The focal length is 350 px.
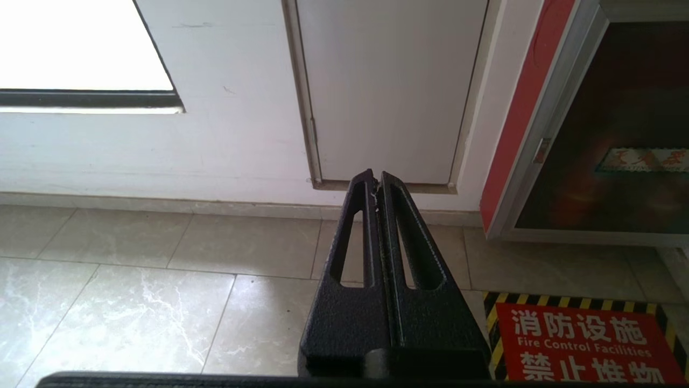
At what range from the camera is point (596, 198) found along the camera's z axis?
105.8 centimetres

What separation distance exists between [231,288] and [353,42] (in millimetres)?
978

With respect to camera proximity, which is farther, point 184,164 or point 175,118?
point 184,164

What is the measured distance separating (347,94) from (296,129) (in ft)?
0.708

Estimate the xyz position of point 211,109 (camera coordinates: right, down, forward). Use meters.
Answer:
(-0.444, -0.286, 1.187)

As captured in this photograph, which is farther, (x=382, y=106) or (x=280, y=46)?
(x=382, y=106)

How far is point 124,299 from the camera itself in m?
1.348

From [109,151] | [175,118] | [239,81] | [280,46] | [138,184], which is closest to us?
[280,46]

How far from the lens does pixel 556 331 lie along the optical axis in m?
1.156

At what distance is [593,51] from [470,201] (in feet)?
2.330

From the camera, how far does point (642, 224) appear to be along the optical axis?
1.119m

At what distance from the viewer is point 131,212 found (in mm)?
1634

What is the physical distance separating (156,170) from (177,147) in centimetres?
19.9

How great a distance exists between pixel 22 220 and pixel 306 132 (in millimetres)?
1489

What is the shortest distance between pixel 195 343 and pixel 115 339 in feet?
0.991

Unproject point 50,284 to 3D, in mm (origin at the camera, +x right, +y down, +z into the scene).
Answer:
(-1193, 369, 1422)

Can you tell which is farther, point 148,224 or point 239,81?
point 148,224

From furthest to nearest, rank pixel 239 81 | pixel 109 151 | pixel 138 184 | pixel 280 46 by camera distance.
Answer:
pixel 138 184 → pixel 109 151 → pixel 239 81 → pixel 280 46

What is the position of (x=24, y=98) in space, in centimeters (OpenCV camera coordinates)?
(-118.6, -35.4, 130.8)

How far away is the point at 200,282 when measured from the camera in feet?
4.496

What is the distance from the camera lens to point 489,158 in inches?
47.59

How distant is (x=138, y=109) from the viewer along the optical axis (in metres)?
1.235

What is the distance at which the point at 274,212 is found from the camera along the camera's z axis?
153.7cm
